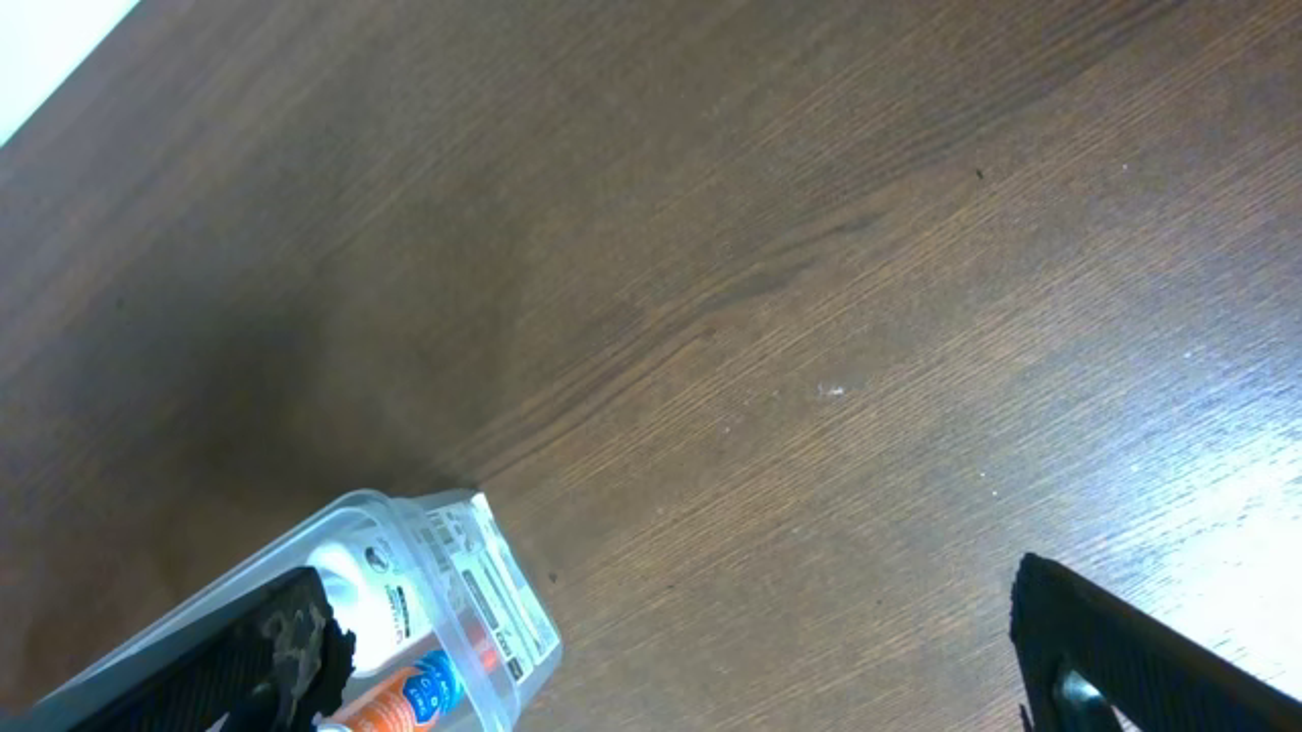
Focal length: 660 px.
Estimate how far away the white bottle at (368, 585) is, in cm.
29.0
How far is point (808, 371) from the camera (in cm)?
33.3
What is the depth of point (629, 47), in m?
0.36
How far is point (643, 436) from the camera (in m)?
0.35
